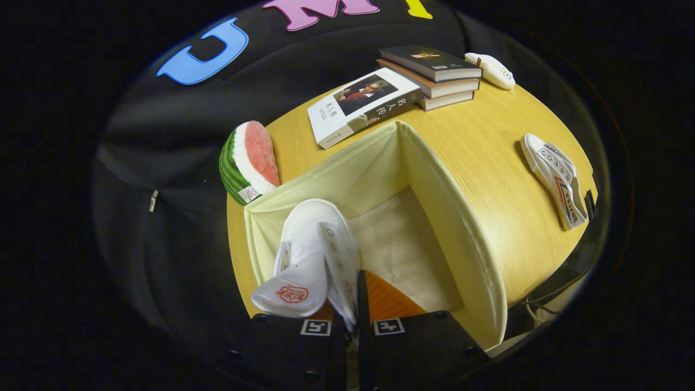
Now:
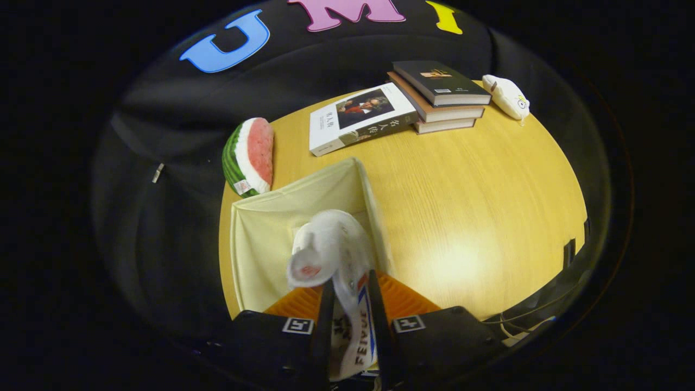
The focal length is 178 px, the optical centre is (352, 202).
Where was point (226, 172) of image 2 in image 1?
[227, 182]
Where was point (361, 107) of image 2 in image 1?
[362, 92]
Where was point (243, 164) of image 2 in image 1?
[245, 169]
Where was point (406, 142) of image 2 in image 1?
[417, 119]
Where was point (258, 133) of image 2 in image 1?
[255, 135]
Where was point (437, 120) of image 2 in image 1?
[441, 95]
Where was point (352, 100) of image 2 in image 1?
[349, 89]
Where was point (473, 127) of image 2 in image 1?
[473, 99]
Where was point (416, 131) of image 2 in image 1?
[422, 109]
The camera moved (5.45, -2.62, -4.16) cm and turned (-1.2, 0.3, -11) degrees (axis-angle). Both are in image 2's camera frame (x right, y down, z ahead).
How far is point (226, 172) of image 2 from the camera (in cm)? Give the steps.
Same point in image 1: (227, 182)
Lens distortion: too large to triangulate
Estimated depth ~ 38.9 cm
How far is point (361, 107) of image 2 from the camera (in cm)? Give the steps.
Same point in image 1: (362, 92)
Lens distortion: too large to triangulate
Estimated depth ~ 38.0 cm
